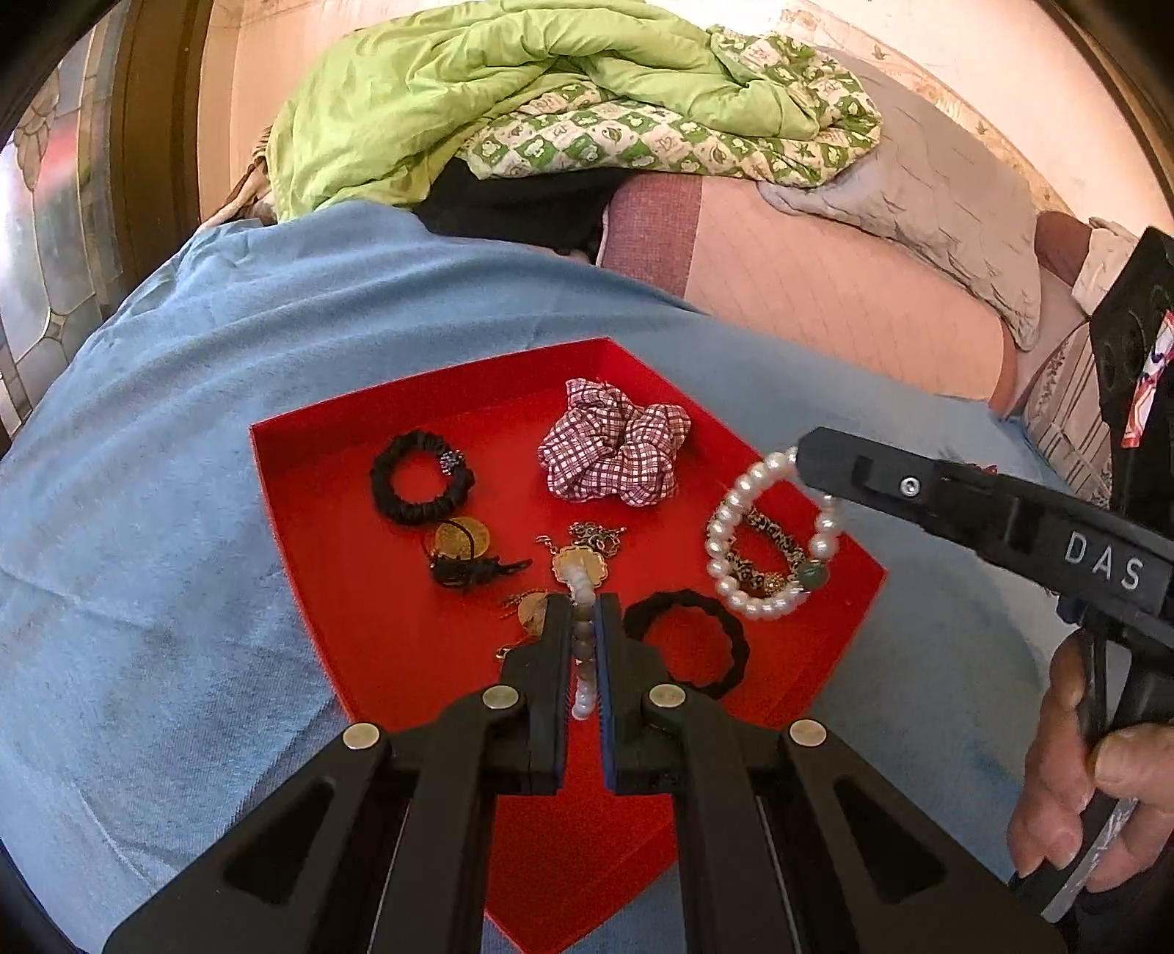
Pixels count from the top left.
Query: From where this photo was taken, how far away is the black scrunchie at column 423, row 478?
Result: Around 21.8cm
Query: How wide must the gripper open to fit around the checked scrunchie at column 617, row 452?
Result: Around 6.7cm
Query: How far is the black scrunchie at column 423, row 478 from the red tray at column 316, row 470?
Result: Around 5.8cm
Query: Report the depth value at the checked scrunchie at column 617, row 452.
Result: Around 22.3cm
